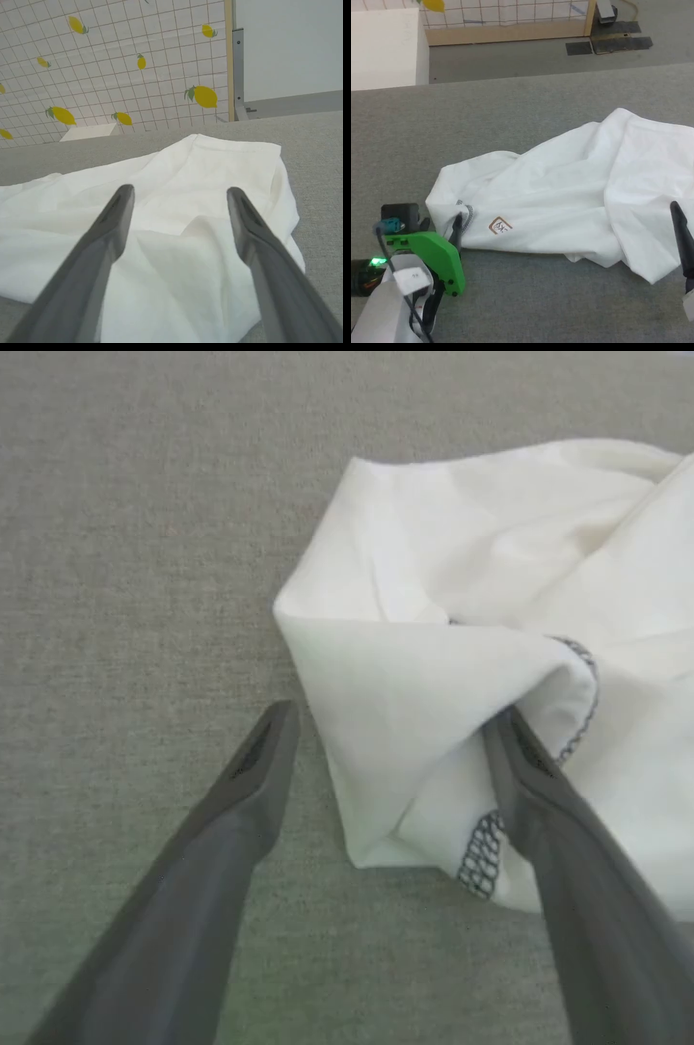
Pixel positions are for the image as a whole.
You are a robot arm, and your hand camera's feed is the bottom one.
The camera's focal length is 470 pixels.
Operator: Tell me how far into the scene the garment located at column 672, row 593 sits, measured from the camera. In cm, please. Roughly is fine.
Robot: Roughly 12 centimeters from the viewpoint.
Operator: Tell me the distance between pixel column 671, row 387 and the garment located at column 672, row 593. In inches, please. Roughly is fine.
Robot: approx 8 inches
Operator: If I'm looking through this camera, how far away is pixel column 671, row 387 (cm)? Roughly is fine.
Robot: It's roughly 24 centimeters from the lens.
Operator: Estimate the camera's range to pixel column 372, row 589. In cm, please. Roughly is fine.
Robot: Approximately 11 centimeters.
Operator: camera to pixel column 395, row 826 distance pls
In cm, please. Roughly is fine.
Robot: Looks like 10 centimeters.
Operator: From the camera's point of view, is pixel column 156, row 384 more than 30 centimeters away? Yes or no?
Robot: no
